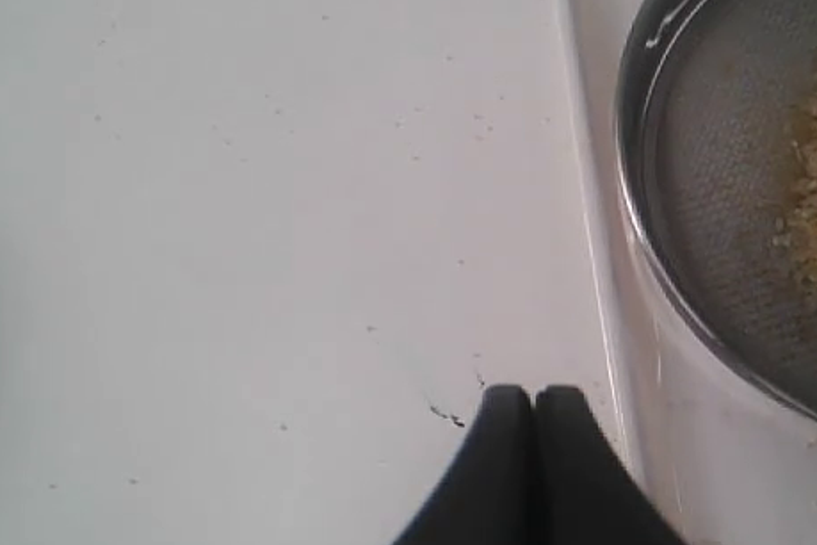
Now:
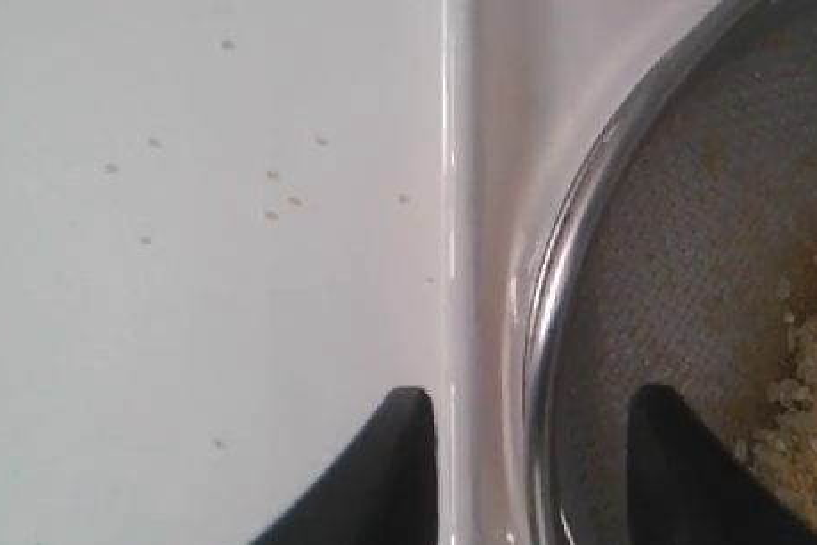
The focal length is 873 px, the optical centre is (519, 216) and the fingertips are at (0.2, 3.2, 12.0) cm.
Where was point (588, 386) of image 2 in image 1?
[674, 208]
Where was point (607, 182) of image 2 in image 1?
[665, 94]
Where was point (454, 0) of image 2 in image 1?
[563, 17]
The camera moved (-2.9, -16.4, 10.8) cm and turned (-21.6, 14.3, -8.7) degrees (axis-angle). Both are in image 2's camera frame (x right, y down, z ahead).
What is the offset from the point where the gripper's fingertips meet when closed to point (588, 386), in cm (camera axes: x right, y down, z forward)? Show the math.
Same point in image 1: (674, 208)
Lens distortion: small
With the camera's turn undone = (674, 208) rotated by (21.6, -14.3, 8.7) degrees = (482, -128)
Parallax in y = -128 − 386 = -514 px
Pixels from centre = -128 − 216 = -344 px
Depth = (focal length × move down − pixels from centre × move ahead) ÷ parallax = (873 × (-16.4) − (-344) × 10.8) ÷ (-514) = (-14317.2 − (-3715.2)) ÷ (-514) = -10602 ÷ (-514) = 20.6 cm
Right of the camera = (x − centre x) × depth ÷ focal length = (588 − 519) × 20.6 ÷ 873 = 1.6 cm
Down from the camera = (y − centre y) × depth ÷ focal length = (386 − 216) × 20.6 ÷ 873 = 4.0 cm
From the fingertips = (right, down, depth) − fingertips = (1.6, 4.0, 20.6) − (0.2, 3.2, 12.0) = (1.4, 0.8, 8.6) cm
Would closing now pinch that exact spot? no
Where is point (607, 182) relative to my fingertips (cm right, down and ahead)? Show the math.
Same point in image 1: (665, 94)
Lens distortion: small
With the camera's turn undone = (665, 94) rotated by (21.6, -14.3, 8.7) degrees = (495, -264)
Parallax in y = -264 − 182 = -446 px
Pixels from centre = -264 − 216 = -480 px
Depth = (focal length × move down − pixels from centre × move ahead) ÷ parallax = (873 × (-16.4) − (-480) × 10.8) ÷ (-446) = (-14317.2 − (-5184)) ÷ (-446) = -9133.2 ÷ (-446) = 20.5 cm
Right of the camera = (x − centre x) × depth ÷ focal length = (607 − 519) × 20.5 ÷ 873 = 2.1 cm
Down from the camera = (y − centre y) × depth ÷ focal length = (182 − 216) × 20.5 ÷ 873 = -0.8 cm
From the fingertips = (right, down, depth) − fingertips = (2.1, -0.8, 20.5) − (0.2, 3.2, 12.0) = (1.9, -4.0, 8.5) cm
Would closing now pinch that exact spot? no
